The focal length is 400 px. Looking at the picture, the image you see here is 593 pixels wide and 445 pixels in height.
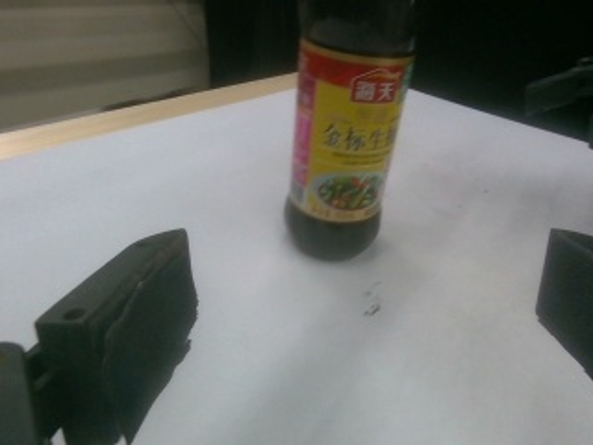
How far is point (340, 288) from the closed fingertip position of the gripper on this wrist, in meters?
0.14

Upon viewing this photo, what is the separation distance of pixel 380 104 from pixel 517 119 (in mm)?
459

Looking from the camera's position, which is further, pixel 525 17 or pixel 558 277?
pixel 525 17

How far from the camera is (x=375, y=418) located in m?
0.18

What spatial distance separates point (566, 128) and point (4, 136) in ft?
2.21

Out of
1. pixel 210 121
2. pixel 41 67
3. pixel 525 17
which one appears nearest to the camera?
pixel 210 121

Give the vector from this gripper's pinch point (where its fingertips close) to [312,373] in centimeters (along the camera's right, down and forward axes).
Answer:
(-1.0, 6.6, 8.4)

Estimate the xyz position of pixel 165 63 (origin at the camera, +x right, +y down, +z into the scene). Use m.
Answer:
(-0.517, -0.632, 1.642)

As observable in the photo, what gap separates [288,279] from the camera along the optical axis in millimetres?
250

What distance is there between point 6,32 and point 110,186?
4.176ft

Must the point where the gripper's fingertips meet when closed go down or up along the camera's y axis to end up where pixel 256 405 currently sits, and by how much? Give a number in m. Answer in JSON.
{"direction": "down", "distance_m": 0.075}

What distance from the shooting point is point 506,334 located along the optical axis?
22.3cm

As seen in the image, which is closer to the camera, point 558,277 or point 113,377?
point 113,377

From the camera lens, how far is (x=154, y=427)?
0.17m

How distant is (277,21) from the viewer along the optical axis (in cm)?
132.1

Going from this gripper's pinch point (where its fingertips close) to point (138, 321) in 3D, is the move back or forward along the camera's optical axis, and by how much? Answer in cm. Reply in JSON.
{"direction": "back", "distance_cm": 4.2}

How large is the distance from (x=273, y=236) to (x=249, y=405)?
0.413ft

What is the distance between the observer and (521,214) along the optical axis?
333 mm

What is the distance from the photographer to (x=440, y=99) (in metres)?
0.58

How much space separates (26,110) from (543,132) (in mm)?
1520

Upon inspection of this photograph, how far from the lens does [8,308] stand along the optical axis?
220 millimetres

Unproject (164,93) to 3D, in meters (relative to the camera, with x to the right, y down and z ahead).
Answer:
(-0.543, -0.533, 1.704)

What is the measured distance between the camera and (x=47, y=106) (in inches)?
56.08

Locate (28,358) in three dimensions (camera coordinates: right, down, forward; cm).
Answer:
(-3.8, 2.0, 6.0)

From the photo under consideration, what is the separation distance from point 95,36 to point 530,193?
150.3cm

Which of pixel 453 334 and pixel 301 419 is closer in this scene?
pixel 301 419

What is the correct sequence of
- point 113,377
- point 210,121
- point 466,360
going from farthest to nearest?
1. point 210,121
2. point 466,360
3. point 113,377
